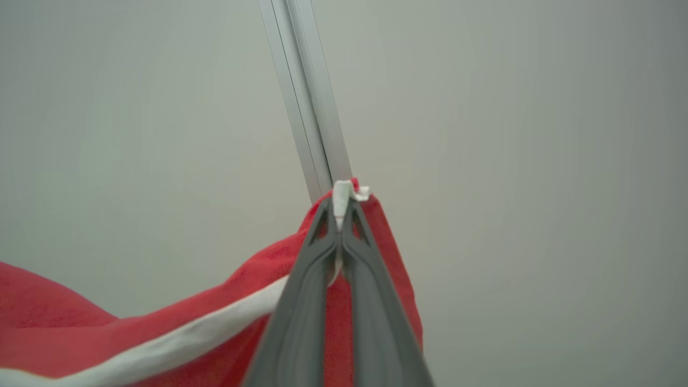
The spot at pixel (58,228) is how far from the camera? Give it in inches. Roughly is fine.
It's about 21in away.
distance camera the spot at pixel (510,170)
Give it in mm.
About 336mm from the camera.
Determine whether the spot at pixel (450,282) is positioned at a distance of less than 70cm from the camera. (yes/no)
yes
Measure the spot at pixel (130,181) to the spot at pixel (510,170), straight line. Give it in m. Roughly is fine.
approx 0.62m
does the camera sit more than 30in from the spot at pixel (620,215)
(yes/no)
no
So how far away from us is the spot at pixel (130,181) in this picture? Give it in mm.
476mm, roughly.
